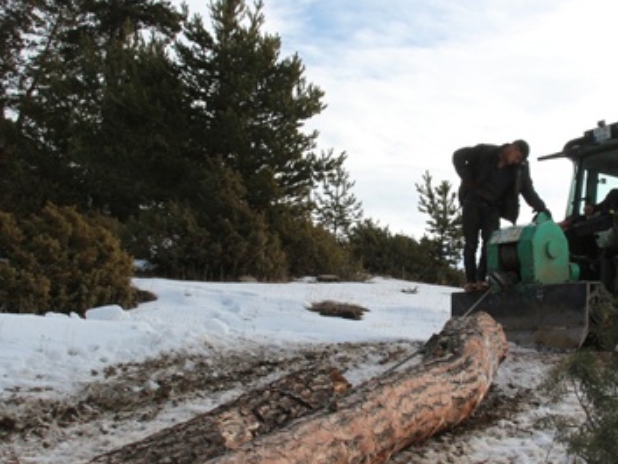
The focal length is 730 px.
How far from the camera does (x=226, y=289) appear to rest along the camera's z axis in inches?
429

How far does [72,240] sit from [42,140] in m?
13.2

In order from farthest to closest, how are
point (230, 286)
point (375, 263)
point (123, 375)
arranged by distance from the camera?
point (375, 263), point (230, 286), point (123, 375)

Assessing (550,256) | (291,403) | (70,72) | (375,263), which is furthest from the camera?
(70,72)

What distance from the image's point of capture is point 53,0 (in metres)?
25.7

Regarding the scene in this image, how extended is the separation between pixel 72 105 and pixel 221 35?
6398mm

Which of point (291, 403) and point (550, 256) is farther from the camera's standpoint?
point (550, 256)

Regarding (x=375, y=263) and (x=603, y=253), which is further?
(x=375, y=263)

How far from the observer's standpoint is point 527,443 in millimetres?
3992

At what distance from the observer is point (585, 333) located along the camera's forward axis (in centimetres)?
612

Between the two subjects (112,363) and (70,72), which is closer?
(112,363)

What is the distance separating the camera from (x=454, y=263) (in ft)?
69.2

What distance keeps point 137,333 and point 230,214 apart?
7596 mm

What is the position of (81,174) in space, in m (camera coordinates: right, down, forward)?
(-5.91, -1.50, 19.76)

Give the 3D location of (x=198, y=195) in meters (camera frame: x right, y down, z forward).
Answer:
(-2.27, -0.76, 15.49)

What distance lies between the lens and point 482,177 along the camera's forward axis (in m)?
8.02

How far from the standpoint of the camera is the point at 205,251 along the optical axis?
13270mm

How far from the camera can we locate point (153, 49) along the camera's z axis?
17.8m

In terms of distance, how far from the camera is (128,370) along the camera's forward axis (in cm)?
588

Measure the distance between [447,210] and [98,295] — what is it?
14442mm

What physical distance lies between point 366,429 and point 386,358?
2746mm

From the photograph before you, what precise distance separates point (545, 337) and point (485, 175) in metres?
2.25

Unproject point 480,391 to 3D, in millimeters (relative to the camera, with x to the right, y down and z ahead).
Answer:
(1110, 1032, 4638)
